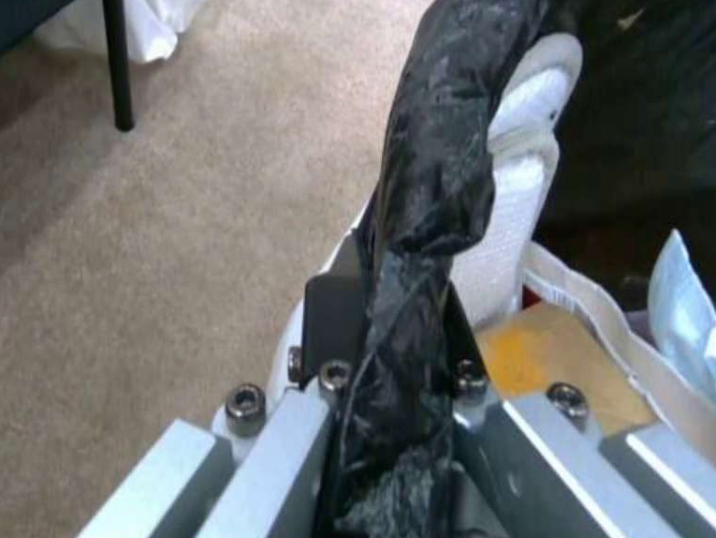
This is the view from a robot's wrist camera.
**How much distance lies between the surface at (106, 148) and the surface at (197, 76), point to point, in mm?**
About 182 mm.

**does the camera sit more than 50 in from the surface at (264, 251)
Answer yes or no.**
No

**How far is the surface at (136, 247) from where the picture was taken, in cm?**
Around 53.8 cm.

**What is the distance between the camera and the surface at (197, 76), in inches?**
Close to 28.3 in.

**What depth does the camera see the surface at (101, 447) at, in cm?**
It's roughly 42.4 cm from the lens.

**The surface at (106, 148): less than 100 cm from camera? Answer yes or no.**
Yes

